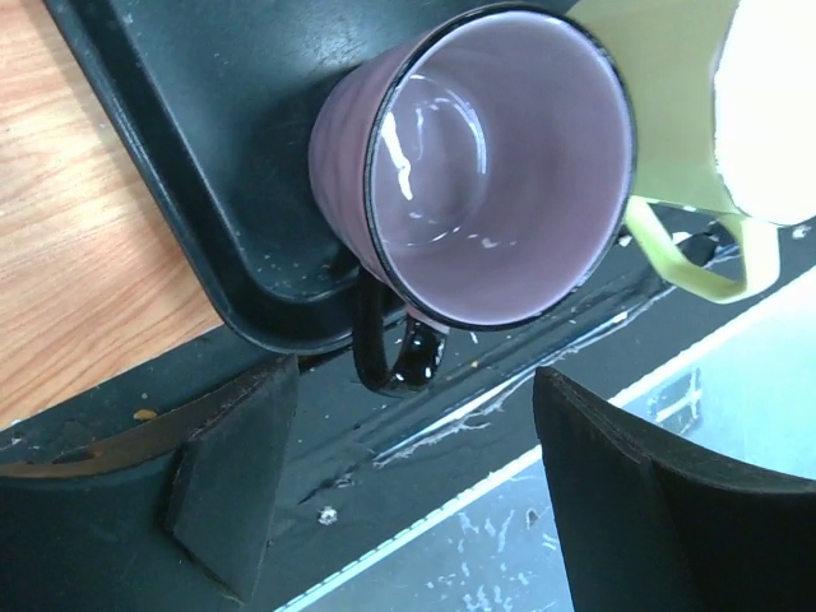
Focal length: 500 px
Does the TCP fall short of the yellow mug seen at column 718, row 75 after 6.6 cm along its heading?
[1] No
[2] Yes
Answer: [1]
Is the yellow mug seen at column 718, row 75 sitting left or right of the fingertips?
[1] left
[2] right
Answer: [2]
